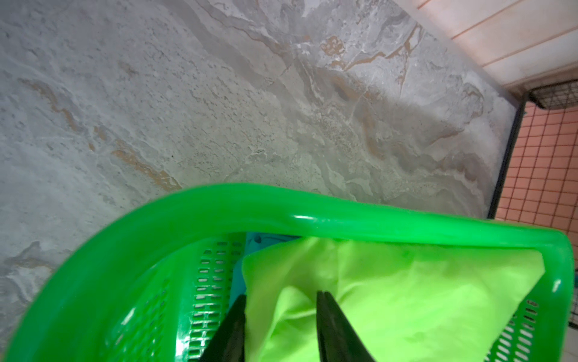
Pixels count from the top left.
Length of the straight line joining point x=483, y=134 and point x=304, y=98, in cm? 27.6 cm
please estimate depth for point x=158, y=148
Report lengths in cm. 14.1 cm
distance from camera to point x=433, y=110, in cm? 23.8 cm
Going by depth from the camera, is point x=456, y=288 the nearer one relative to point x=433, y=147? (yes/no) Yes
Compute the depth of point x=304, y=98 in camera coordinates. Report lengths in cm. 17.6 cm
